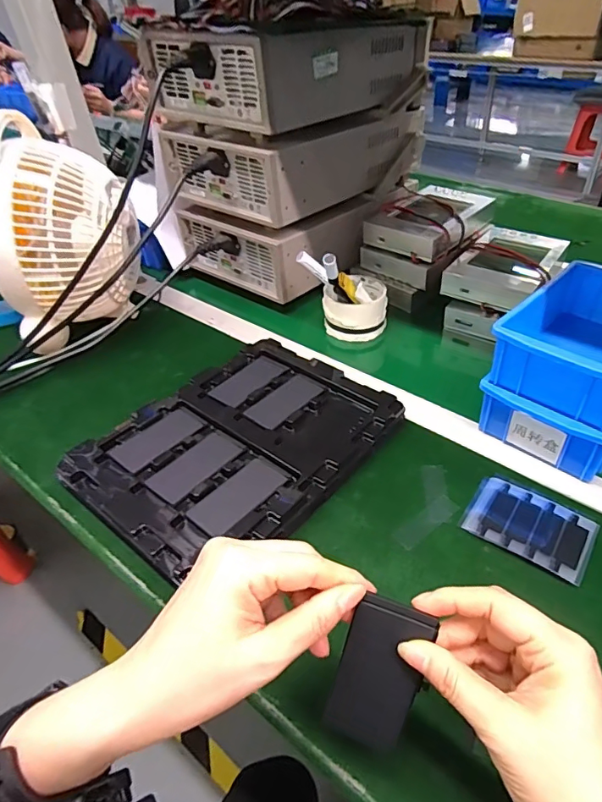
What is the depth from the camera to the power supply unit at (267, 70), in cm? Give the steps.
Edge pixels: (144, 67), (426, 59)
Actual size across the view ≈ 37.6 cm
Size in pixels = √((426 - 144)² + (67 - 59)²) = 282 px
Focal length ≈ 480 px
Distance = focal length · actual size / size in pixels = 480 · 37.6 / 282 = 64.0 cm
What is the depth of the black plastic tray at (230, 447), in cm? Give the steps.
Edge pixels: (129, 548), (390, 395)
Actual size across the view ≈ 30.2 cm
Size in pixels = √((390 - 129)² + (548 - 395)²) = 303 px
Distance = focal length · actual size / size in pixels = 480 · 30.2 / 303 = 47.8 cm
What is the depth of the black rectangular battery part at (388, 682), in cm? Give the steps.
Edge pixels: (402, 604), (359, 744)
Actual size across the view ≈ 8.0 cm
Size in pixels = √((402 - 359)² + (744 - 604)²) = 146 px
Distance = focal length · actual size / size in pixels = 480 · 8.0 / 146 = 26.3 cm
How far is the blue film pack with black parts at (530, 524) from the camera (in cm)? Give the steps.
Edge pixels: (473, 498), (590, 556)
Actual size across the view ≈ 11.4 cm
Size in pixels = √((590 - 473)² + (556 - 498)²) = 131 px
Distance = focal length · actual size / size in pixels = 480 · 11.4 / 131 = 41.8 cm
